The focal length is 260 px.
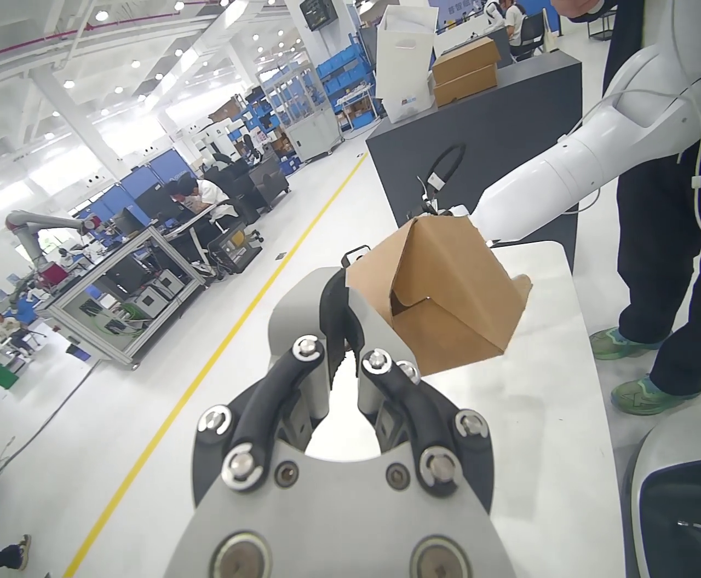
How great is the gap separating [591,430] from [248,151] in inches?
226.69

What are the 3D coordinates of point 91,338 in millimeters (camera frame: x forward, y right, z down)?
(2229, -2258, 416)

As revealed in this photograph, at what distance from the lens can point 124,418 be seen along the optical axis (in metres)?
1.98

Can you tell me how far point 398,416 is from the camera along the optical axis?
75mm

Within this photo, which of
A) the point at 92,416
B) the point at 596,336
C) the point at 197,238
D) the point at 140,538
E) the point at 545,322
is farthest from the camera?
the point at 197,238

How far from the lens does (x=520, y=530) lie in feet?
0.92

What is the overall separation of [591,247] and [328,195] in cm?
300.1

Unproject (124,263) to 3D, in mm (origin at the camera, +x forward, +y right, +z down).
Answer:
(2843, -2450, -324)

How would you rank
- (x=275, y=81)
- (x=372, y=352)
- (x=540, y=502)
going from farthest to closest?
1. (x=275, y=81)
2. (x=540, y=502)
3. (x=372, y=352)

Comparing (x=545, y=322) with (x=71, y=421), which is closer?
(x=545, y=322)

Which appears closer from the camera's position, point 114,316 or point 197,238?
point 114,316

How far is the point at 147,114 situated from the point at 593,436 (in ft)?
27.41

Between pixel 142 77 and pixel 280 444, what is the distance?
822.2 cm

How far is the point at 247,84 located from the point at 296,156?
2310mm

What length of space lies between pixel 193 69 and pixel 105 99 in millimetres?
1971

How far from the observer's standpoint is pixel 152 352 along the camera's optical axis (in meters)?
2.57

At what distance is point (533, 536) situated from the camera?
0.27 meters

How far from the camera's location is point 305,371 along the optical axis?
0.08 m

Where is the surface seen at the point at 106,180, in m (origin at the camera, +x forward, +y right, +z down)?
(4.844, -4.623, -2.186)

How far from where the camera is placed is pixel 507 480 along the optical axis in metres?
0.32

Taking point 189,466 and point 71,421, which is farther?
point 71,421

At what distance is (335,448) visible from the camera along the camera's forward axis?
0.46m

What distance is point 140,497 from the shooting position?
138.3 cm
